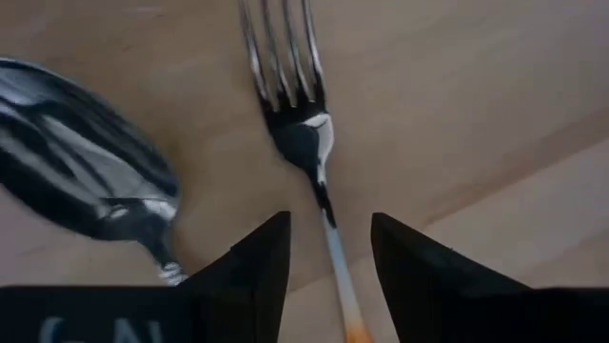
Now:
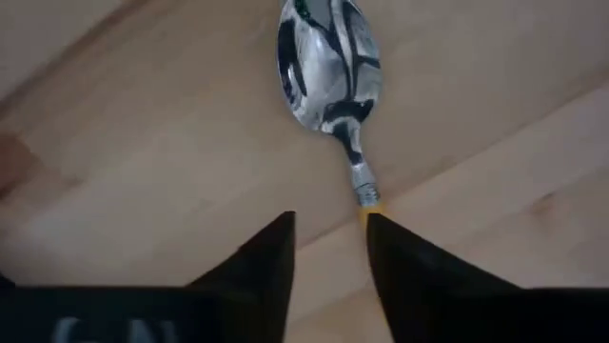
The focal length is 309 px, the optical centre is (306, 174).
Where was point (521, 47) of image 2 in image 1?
[387, 159]
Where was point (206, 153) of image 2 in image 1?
out of view
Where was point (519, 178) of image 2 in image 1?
hidden
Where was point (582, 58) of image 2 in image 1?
[455, 180]
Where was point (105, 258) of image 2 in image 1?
out of view
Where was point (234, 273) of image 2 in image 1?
on the gripper
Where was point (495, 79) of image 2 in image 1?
[358, 192]
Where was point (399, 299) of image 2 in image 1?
on the gripper
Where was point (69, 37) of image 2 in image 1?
out of view
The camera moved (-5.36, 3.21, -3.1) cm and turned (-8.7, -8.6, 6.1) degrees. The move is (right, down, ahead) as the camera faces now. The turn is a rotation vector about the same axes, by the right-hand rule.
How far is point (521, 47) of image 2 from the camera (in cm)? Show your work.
In image 1: (387, 159)
Lens distortion: small
With the camera's turn undone = (387, 159) rotated by (8.7, 8.6, -6.1) degrees = (437, 97)
Disparity in x = 437 - 521 = -84 px
Pixels from centre = 437 - 306 = 131 px
Depth = (focal length * move right - pixels from centre * move ahead) / disparity = (309 * (-5.36) - 131 * (-3.1)) / (-84) = (-1656.24 - (-406.1)) / (-84) = -1250.14 / (-84) = 14.9 cm
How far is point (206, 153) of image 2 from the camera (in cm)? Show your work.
In image 1: out of view, so can't triangulate
Depth: about 15.2 cm
